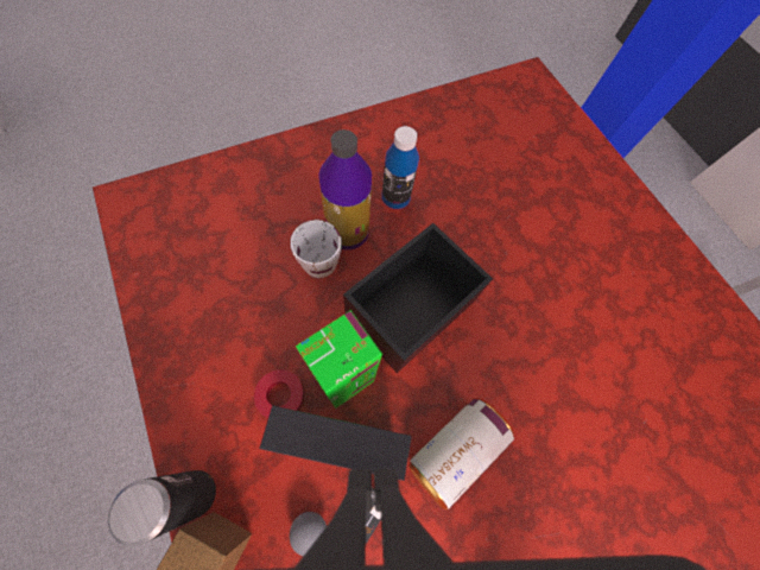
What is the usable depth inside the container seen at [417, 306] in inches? 3.4
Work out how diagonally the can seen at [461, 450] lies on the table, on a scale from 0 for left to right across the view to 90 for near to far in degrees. 40
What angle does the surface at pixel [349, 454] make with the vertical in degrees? 90
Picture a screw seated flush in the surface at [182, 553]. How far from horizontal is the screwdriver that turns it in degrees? 90
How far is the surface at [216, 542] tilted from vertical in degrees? 0
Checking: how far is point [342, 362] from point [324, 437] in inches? 2.6
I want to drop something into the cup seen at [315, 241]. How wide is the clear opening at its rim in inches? 2.6
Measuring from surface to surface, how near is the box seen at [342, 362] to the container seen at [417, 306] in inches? 1.0
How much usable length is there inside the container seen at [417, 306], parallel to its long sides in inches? 5.9
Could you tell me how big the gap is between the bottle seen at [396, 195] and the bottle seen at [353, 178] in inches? 1.9
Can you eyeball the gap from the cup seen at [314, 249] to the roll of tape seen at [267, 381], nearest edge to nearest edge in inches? 5.6
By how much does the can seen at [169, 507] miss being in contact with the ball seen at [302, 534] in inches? 3.9
